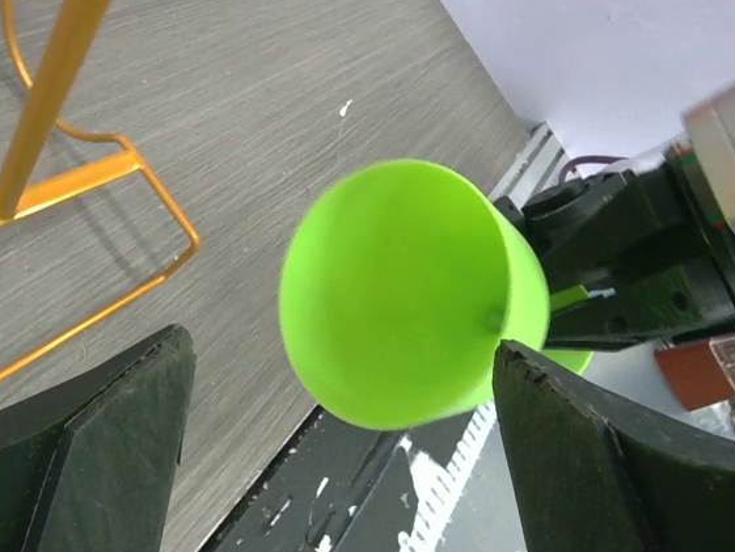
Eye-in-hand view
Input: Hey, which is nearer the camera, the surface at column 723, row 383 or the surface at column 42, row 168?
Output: The surface at column 42, row 168, I think.
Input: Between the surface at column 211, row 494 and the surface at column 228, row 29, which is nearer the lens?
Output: Looks like the surface at column 211, row 494.
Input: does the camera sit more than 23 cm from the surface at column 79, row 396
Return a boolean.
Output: False
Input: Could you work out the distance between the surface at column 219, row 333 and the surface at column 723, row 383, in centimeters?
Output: Around 63.3 cm, point to point.
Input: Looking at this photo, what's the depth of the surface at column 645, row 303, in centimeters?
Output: Looks like 21.8 cm.
